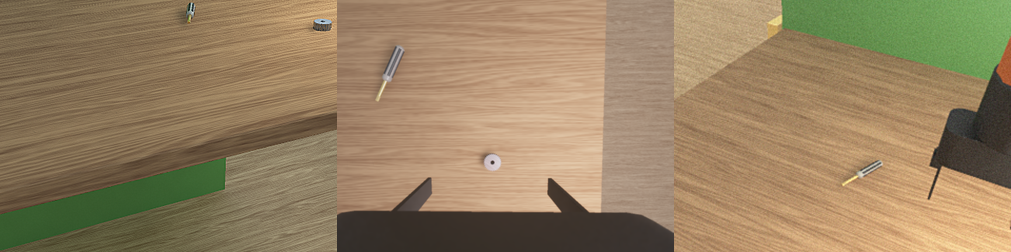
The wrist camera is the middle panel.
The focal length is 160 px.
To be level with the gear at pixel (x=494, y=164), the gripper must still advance 15 cm.
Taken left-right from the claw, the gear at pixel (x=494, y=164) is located 1 cm to the right.
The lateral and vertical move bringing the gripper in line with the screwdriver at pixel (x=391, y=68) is 18 cm to the left and 15 cm up.
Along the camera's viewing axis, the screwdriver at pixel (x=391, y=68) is 28 cm out.
